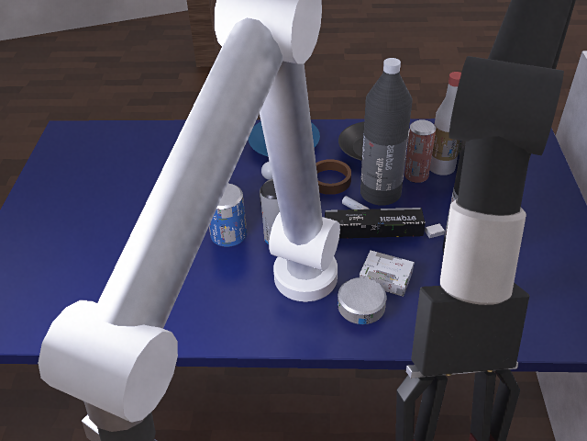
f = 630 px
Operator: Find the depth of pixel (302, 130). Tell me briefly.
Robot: That's 2.8 ft.
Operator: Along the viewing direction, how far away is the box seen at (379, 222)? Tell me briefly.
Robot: Around 4.1 ft.
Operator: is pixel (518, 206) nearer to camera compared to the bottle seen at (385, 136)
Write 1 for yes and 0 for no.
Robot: 1
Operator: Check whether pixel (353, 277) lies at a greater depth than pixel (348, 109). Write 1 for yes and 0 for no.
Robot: 0
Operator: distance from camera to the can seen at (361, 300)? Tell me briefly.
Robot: Estimated at 3.6 ft.
